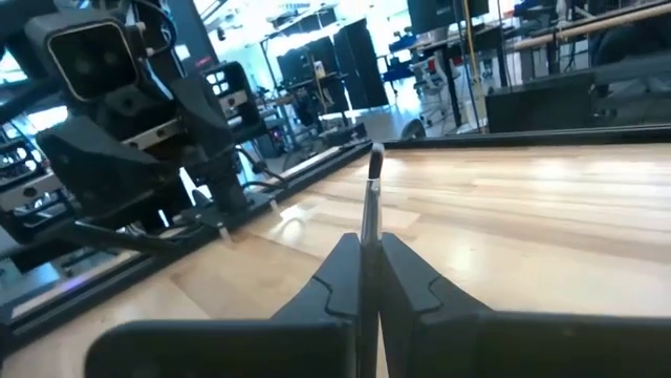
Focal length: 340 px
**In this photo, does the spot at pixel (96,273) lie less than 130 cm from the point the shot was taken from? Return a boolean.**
True

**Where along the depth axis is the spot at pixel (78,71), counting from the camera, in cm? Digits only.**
21.7

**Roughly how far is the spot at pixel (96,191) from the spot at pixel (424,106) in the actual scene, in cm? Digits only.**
451.7

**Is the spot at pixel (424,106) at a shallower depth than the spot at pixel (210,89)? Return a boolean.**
False

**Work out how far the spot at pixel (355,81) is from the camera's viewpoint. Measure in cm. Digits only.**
477.2

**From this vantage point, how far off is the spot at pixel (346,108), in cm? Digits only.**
486.8

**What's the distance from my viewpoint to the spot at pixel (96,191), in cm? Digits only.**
20.6

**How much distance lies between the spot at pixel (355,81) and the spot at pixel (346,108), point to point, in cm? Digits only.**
39.5

